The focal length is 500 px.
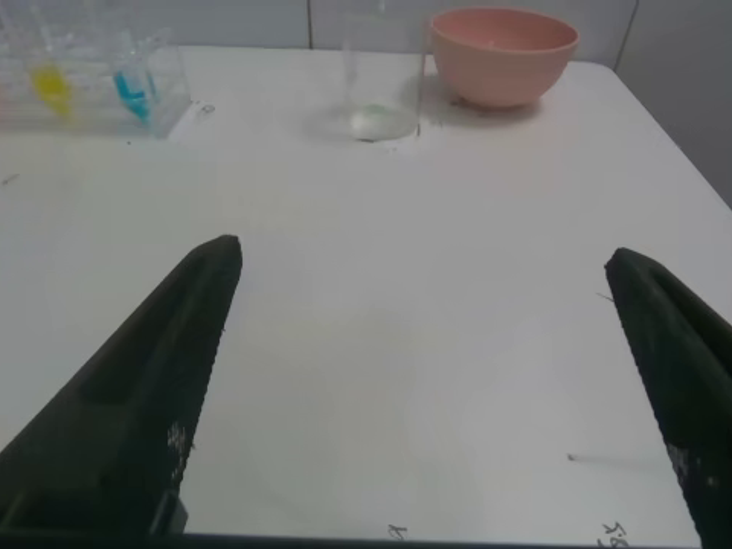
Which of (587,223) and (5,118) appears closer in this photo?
(587,223)

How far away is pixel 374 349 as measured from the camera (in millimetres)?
278

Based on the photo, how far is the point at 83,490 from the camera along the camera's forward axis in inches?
2.49

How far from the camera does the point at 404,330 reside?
0.289 metres

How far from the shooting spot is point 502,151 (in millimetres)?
452

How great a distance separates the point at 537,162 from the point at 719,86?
0.407 metres

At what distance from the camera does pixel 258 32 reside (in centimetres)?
63.8

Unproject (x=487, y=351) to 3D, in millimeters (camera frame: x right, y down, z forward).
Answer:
(69, 43, 277)

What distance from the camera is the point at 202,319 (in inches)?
3.93

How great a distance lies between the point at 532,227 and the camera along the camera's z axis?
366mm

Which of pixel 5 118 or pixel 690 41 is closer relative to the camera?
pixel 5 118

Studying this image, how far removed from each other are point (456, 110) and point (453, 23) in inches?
4.06

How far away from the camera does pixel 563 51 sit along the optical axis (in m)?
0.446

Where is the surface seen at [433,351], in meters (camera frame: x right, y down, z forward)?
(0.038, 0.043, 0.277)

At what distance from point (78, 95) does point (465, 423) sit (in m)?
0.460

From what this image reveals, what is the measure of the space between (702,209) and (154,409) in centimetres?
44.2

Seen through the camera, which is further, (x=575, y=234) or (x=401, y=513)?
(x=575, y=234)

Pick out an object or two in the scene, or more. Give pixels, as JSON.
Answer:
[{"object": "beaker", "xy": [385, 84]}]
